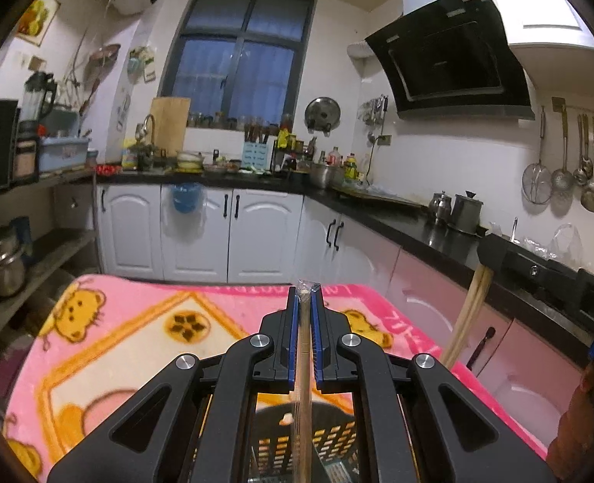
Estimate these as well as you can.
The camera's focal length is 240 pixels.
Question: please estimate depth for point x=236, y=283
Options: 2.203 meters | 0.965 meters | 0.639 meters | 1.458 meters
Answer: 1.458 meters

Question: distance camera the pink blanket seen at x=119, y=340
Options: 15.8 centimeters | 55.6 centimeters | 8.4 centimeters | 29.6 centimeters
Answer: 29.6 centimeters

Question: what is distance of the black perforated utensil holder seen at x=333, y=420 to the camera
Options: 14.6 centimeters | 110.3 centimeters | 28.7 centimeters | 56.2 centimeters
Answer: 14.6 centimeters

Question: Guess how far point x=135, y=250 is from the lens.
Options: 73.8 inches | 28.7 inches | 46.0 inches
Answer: 46.0 inches

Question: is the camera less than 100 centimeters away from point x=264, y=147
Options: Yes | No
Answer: No

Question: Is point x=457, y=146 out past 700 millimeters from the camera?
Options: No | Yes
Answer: Yes

